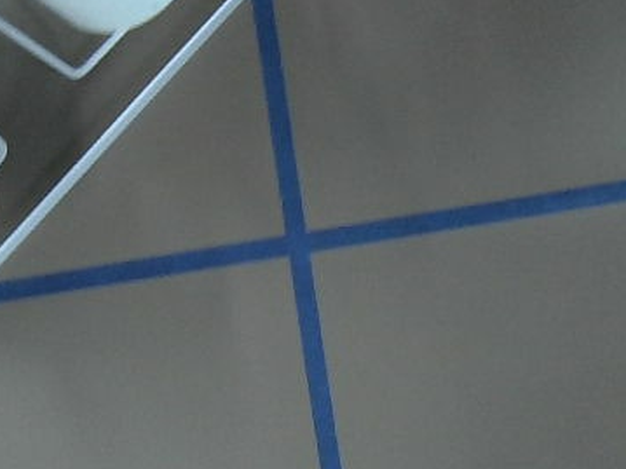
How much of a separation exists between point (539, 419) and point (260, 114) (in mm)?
201

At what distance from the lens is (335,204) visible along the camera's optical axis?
1.317ft

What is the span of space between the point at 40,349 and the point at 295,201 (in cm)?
14.4

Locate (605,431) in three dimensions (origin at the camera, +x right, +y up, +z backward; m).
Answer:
(0.141, -0.095, -0.393)

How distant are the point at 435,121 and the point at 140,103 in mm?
145

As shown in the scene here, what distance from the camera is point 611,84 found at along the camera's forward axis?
0.412 metres

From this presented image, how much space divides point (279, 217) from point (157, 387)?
0.337 feet

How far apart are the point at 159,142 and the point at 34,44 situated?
0.251 ft

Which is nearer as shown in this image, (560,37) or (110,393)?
(110,393)

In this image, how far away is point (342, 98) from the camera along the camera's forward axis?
16.04 inches

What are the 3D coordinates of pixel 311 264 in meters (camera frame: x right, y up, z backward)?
(-0.001, -0.015, -0.397)

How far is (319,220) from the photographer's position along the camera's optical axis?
40.0 cm

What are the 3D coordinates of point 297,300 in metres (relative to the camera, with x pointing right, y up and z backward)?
(-0.008, -0.032, -0.395)

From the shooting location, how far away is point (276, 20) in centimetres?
41.0

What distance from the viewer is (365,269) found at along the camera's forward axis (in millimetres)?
398

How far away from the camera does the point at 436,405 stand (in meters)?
0.392

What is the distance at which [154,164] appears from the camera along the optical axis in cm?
40.1

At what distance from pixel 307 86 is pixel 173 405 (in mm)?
170

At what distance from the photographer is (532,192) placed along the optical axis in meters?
0.405
